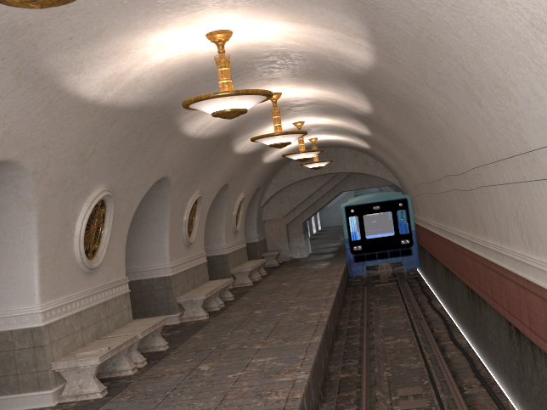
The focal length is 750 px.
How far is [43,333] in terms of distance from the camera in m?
9.34

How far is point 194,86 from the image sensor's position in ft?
35.0

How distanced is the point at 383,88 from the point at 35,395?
5.86 metres

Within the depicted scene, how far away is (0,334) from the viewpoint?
941 cm

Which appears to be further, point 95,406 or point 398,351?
point 398,351

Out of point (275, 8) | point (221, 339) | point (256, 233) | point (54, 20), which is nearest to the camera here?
point (54, 20)

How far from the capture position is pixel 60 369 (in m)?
9.42

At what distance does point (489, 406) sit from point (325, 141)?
49.5 feet

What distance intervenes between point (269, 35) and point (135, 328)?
5173mm

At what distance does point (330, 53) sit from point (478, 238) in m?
3.38

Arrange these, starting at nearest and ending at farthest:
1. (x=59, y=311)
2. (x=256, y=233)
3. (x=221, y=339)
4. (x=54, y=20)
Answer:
(x=54, y=20), (x=59, y=311), (x=221, y=339), (x=256, y=233)

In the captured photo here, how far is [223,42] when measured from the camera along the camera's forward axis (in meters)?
8.35

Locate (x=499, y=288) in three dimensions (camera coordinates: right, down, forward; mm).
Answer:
(2836, 1048, 9302)

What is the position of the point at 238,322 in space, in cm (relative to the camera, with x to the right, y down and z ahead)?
(-65, 220, 1414)

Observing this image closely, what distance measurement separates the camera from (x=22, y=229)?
919 centimetres

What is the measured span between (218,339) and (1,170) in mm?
5374

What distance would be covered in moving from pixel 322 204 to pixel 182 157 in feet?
53.4

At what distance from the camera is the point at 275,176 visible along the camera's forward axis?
27668 millimetres

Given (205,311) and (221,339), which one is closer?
(221,339)

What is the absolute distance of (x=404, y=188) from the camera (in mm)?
25354

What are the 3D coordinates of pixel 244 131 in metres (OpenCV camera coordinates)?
(-0.62, -1.58, 16.38)

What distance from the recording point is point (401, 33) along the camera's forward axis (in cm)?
646

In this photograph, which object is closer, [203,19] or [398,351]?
[203,19]
